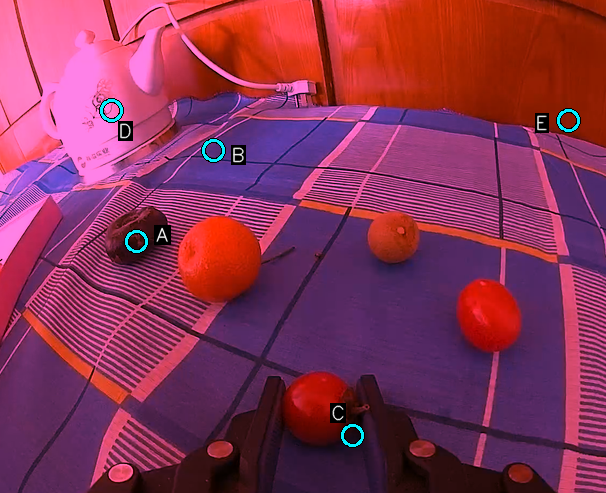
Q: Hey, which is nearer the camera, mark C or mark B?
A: mark C
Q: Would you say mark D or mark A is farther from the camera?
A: mark D
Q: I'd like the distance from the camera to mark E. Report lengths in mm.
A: 275
